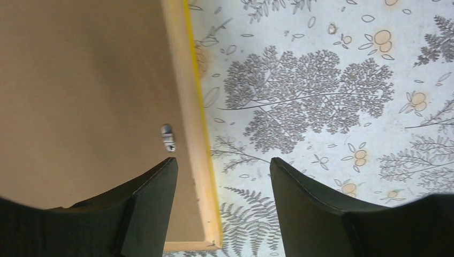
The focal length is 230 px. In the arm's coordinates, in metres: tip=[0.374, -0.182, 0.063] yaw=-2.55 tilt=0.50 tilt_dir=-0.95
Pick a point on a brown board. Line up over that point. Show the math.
Brown board: at (92, 96)
Going straight down, the gripper lands at: (226, 131)
Error right in the image ≈ -0.110 m
Error up in the image ≈ 0.028 m
Image right, in the arm's axes = (cos(yaw), sin(yaw)) = (cos(-2.55), sin(-2.55)) = (-0.830, -0.558)
Image up, in the arm's axes = (-sin(yaw), cos(yaw)) = (0.558, -0.830)
Move = error right × image right + error up × image up = -0.110 × (-0.830, -0.558) + 0.028 × (0.558, -0.830) = (0.107, 0.038) m
New position = tip + move = (0.374, -0.182) + (0.107, 0.038) = (0.481, -0.144) m
Distance to move = √(0.107² + 0.038²) = 0.114 m
Lined up to begin with (within 0.02 m)? 0.114 ≥ 0.02, so no
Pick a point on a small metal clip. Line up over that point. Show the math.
Small metal clip: at (166, 128)
Going straight down, the gripper lands at: (226, 131)
Error right in the image ≈ -0.051 m
Error up in the image ≈ 0.002 m
Image right, in the arm's axes = (cos(yaw), sin(yaw)) = (cos(-2.55), sin(-2.55)) = (-0.830, -0.558)
Image up, in the arm's axes = (-sin(yaw), cos(yaw)) = (0.558, -0.830)
Move = error right × image right + error up × image up = -0.051 × (-0.830, -0.558) + 0.002 × (0.558, -0.830) = (0.043, 0.027) m
New position = tip + move = (0.374, -0.182) + (0.043, 0.027) = (0.417, -0.155) m
Distance to move = √(0.043² + 0.027²) = 0.051 m
Lined up to begin with (within 0.02 m)? 0.051 ≥ 0.02, so no
